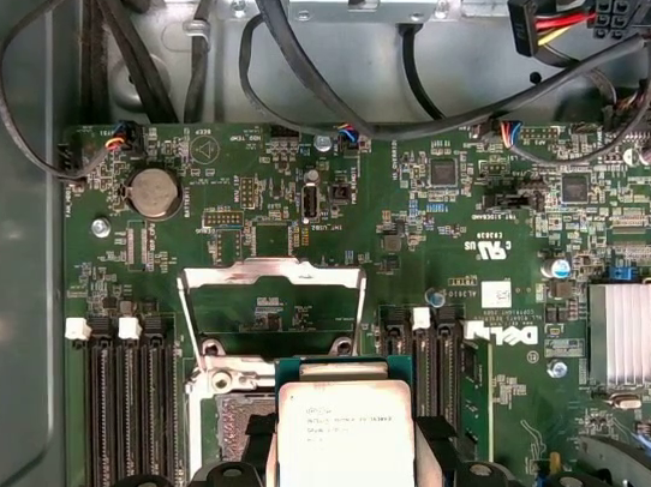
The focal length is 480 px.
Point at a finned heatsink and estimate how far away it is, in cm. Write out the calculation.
Position in the image: (649, 330)
Edges: (646, 284), (646, 383)
Size in the image = 383 - 284 = 99 px
True size ≈ 4.1 cm
Distance = focal length * true size / size in the image = 480 * 4.1 / 99 = 19.9 cm
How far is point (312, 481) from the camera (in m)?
0.142
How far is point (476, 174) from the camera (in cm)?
20.6
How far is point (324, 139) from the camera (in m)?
0.203
